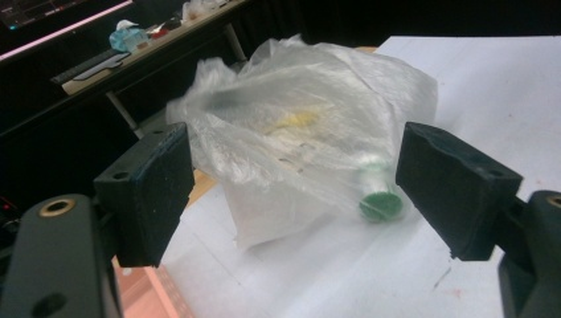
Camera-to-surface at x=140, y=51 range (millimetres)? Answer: Around 1066 millimeters.
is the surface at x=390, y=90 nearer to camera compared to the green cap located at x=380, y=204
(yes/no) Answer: No.
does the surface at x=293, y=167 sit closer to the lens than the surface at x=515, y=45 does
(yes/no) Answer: Yes.
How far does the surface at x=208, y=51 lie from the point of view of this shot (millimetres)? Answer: Around 1652 millimeters.
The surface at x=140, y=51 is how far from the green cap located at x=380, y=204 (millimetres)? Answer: Around 1106 millimeters.
